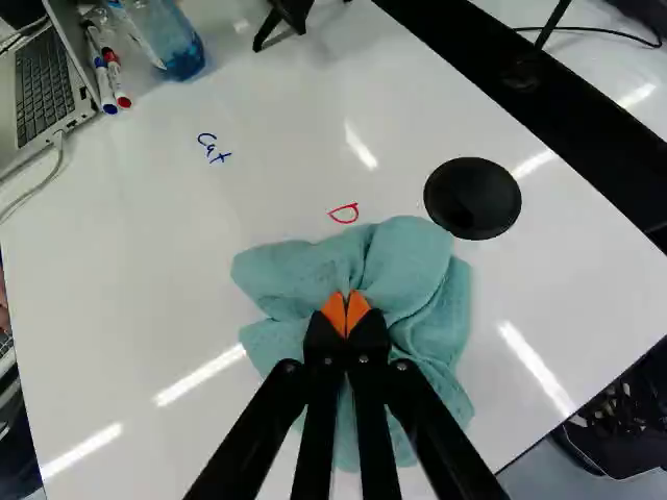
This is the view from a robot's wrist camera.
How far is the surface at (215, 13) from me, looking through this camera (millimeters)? approx. 375 mm
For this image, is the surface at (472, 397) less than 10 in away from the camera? yes
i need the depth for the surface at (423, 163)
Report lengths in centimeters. approx. 25.7 cm
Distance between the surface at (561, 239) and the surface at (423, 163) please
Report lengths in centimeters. approx. 14.2 cm
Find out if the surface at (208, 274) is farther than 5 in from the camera yes
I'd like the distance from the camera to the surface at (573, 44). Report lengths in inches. approx. 10.4 in
